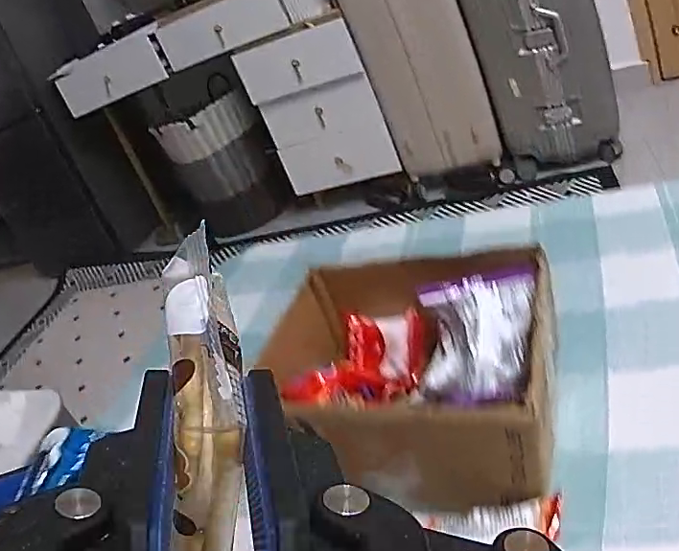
Could you estimate how far point <304, 34> is from the camera?
1.66 m
camera to point <45, 147> distance pls
2.08 m
Find the depth of point <646, 120>.
1.80 m
what depth is point <1, 2> at
1.80 m
Give me the range from the camera to point <612, 167>.
1.66 m
